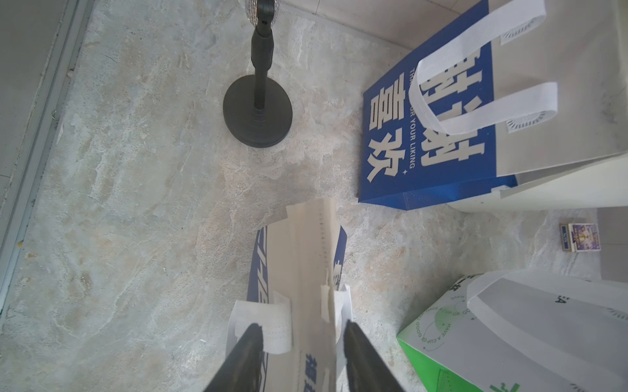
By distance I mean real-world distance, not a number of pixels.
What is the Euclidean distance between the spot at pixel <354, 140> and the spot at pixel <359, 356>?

37.3 cm

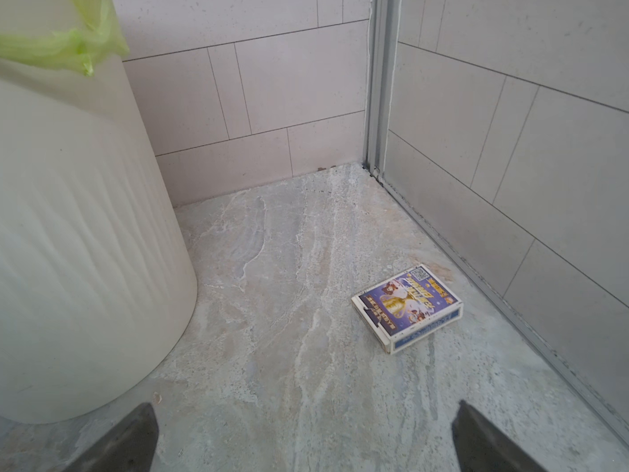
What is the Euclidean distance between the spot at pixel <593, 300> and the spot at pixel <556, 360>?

7.0 cm

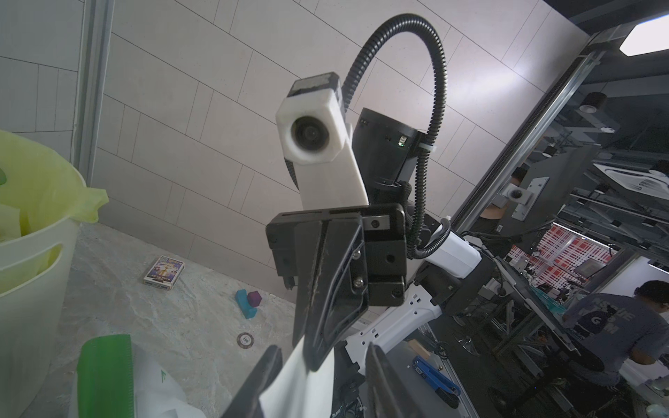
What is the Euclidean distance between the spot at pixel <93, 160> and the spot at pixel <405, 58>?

83.4 cm

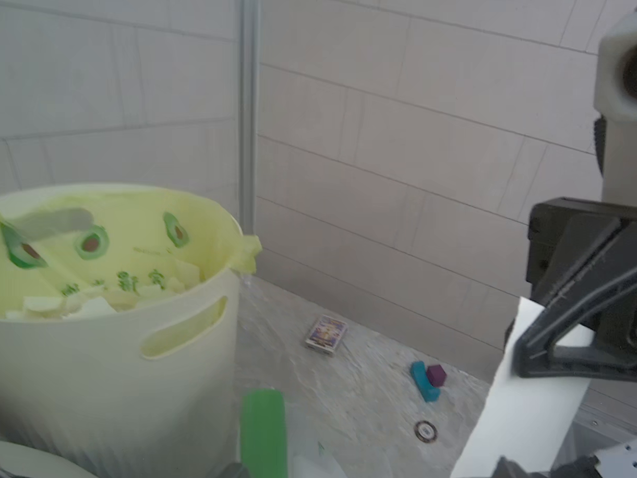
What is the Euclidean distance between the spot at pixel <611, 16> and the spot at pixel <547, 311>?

53.9 cm

